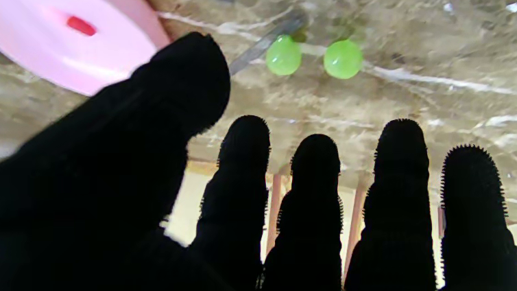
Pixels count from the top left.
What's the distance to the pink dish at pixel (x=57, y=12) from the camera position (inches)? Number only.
9.2
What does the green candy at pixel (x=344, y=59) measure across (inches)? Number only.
0.8
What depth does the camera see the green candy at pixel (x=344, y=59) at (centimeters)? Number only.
19.9
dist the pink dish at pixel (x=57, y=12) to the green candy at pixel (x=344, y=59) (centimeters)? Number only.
17.9
